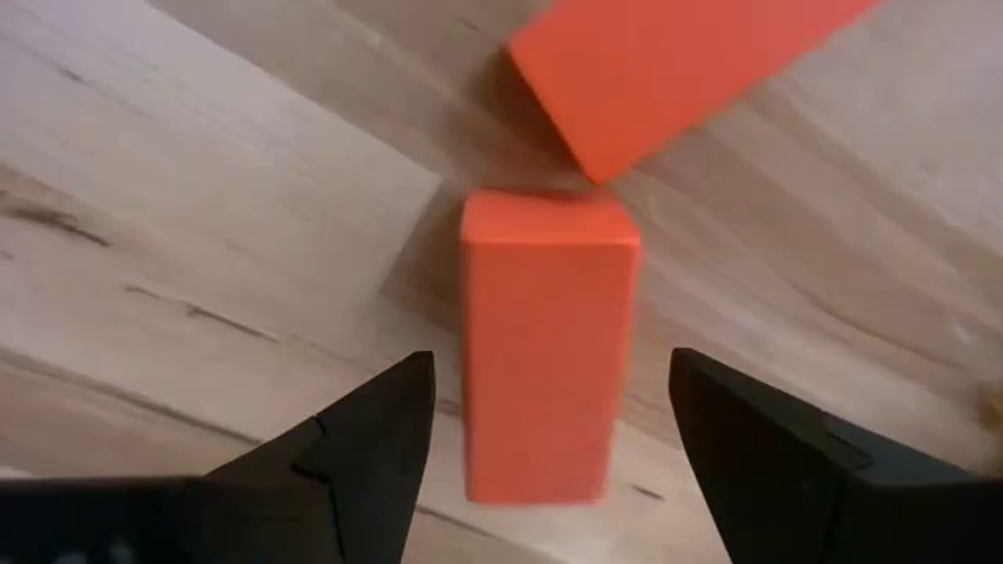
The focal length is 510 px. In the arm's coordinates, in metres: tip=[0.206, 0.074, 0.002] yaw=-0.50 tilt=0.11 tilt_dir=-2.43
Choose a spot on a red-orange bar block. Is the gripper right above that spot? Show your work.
Red-orange bar block: at (547, 345)
Where the gripper would land: (561, 369)
Error right in the picture ≈ -0.004 m
Error up in the picture ≈ 0.016 m
Picture right, in the arm's axes = (cos(yaw), sin(yaw)) = (cos(-0.50), sin(-0.50)) = (0.878, -0.479)
Picture up, in the arm's axes = (-sin(yaw), cos(yaw)) = (0.479, 0.878)
Move = error right · picture right + error up · picture up = -0.004 · (0.878, -0.479) + 0.016 · (0.479, 0.878) = (0.004, 0.016) m
Target = tip + move = (0.206, 0.074) + (0.004, 0.016) = (0.210, 0.090) m
Distance to move = √(0.004² + 0.016²) = 0.016 m
Lined up (within 0.02 m)? 0.016 < 0.02, so yes
